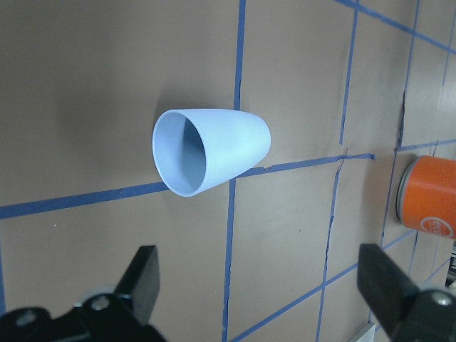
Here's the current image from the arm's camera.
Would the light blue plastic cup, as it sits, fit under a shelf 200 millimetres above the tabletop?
Yes

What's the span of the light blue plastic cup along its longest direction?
125 millimetres

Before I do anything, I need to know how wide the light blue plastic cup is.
74 millimetres

